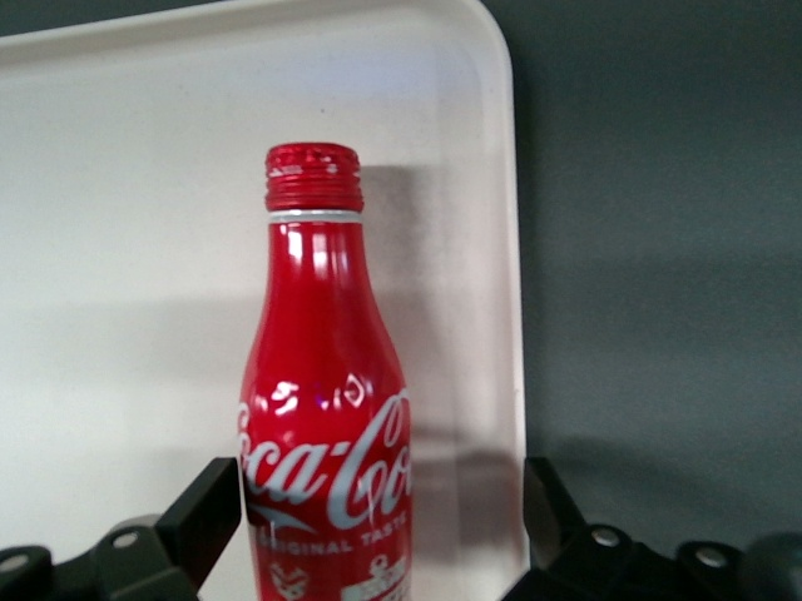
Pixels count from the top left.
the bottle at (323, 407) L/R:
Left
